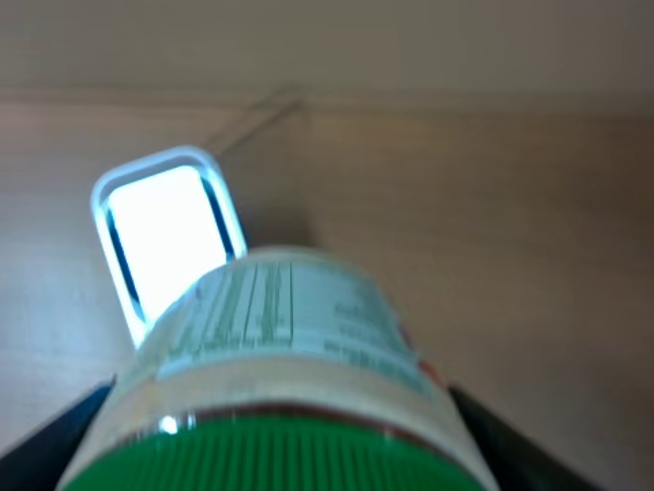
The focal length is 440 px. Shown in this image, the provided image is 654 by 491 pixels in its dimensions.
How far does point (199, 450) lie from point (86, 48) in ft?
1.25

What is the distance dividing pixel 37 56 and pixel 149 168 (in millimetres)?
185

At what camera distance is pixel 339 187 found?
36.8 centimetres

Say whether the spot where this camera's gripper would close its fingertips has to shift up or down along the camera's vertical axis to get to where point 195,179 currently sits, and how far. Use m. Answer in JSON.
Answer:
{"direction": "up", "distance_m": 0.076}

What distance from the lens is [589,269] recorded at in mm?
345

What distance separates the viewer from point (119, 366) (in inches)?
12.70

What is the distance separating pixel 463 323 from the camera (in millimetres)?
333

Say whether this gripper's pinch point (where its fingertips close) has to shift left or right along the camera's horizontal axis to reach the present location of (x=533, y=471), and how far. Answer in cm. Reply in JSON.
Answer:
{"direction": "right", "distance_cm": 3.8}

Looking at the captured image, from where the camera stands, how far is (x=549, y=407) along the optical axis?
1.035 feet

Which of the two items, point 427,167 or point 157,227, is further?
point 427,167

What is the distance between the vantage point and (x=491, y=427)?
2.98 inches

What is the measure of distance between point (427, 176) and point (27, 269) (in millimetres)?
342

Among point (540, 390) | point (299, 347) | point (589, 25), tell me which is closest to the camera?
point (299, 347)

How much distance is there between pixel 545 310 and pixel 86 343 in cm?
34.7

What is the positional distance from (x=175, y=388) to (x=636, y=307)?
0.37 meters

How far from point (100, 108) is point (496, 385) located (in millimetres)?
408

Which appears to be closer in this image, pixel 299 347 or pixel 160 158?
pixel 299 347

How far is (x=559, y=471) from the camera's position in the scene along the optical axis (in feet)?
0.21

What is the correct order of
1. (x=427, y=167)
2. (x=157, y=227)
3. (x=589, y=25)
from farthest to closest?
(x=427, y=167), (x=589, y=25), (x=157, y=227)

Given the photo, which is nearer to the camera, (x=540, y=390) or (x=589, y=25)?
(x=589, y=25)

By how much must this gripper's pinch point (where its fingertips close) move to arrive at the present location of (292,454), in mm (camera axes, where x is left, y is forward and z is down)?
(-6, -43, -10)

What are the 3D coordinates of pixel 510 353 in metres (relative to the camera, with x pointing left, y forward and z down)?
(-0.128, 0.326, 0.076)

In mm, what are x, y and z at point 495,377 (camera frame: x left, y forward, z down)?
(-116, 321, 92)

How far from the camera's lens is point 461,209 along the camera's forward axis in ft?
1.19

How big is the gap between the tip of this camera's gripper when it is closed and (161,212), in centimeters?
20.6

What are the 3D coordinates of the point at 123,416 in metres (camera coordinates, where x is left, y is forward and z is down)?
(0.029, 0.060, 0.025)

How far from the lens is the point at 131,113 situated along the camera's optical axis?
0.39 m
